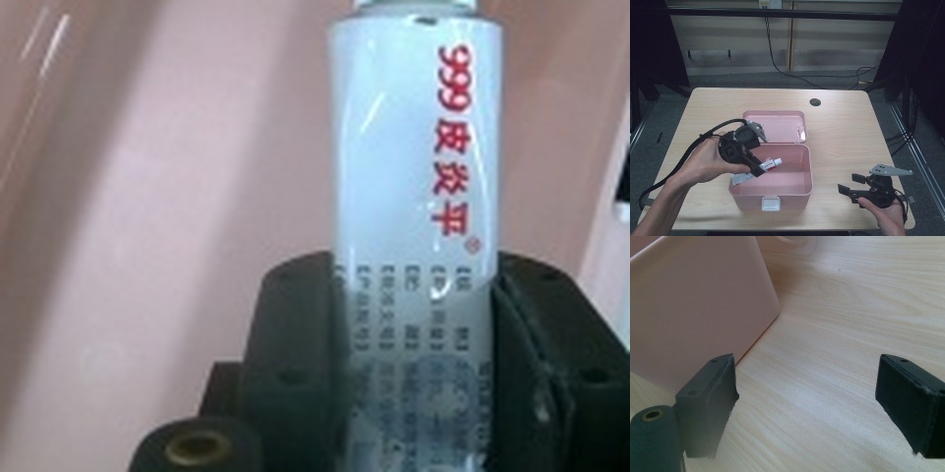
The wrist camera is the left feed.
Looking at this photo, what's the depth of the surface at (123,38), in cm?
28.6
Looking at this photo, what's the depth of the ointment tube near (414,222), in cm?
9.7
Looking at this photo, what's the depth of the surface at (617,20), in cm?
19.7
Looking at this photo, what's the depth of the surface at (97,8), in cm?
28.3
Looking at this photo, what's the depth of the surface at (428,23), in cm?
9.6
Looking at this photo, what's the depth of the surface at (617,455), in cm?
7.5
